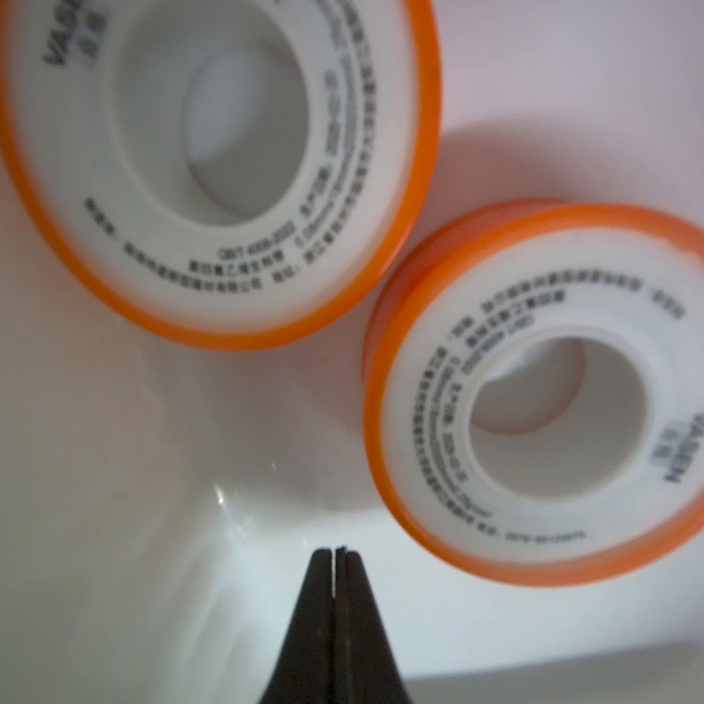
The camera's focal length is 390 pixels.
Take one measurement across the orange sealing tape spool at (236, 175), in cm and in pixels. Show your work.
Real size ~ 6.8 cm
Opposite edges: (10, 175), (431, 175)
Size in the image = 431 - 10 = 421 px
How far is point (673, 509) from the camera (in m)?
0.073
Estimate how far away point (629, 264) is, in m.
0.061
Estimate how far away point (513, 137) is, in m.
0.075
